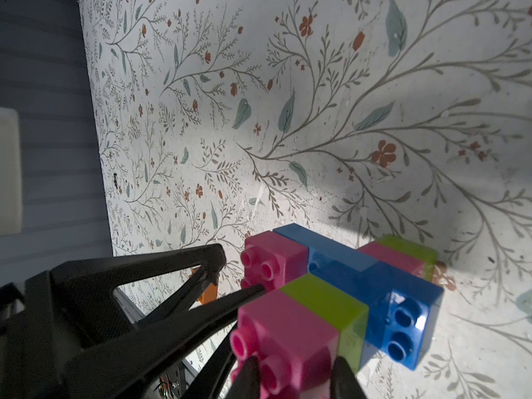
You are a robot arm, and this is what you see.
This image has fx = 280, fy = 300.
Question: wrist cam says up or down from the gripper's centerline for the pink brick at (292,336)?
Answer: up

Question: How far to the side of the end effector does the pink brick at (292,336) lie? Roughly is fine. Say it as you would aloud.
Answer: three millimetres left

